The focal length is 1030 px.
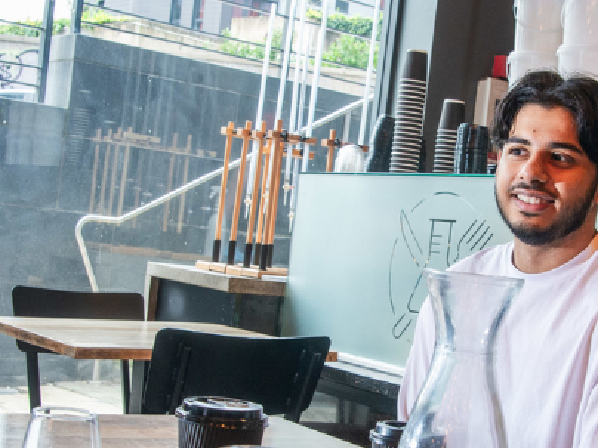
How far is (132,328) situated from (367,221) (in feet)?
2.63

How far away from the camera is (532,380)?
183 cm

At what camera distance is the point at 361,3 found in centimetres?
406

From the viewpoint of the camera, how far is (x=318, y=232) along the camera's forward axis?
3.44 meters

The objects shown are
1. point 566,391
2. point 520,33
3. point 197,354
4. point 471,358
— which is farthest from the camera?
point 520,33

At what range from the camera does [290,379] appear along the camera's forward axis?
241 centimetres

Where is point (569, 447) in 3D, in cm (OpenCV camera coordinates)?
(46, 38, 173)

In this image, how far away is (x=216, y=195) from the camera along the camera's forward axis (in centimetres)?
381

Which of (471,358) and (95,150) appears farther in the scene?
(95,150)

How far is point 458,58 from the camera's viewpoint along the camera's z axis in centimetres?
390

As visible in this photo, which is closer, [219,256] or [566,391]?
[566,391]

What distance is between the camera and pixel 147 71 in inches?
142

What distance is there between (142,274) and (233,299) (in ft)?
1.37

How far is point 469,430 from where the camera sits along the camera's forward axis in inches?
33.7

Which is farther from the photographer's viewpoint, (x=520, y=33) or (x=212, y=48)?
(x=212, y=48)

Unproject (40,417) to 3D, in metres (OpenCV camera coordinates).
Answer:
(-0.23, 0.17, 0.96)

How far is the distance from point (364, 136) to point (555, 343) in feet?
7.89

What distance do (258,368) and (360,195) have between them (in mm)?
1082

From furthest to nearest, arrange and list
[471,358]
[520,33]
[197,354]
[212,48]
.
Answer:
[212,48], [520,33], [197,354], [471,358]

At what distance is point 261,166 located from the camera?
3.61 m

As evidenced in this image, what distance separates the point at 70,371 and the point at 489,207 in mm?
1588

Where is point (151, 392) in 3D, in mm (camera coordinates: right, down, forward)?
(-300, 350, 2186)

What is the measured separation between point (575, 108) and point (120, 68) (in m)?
1.97
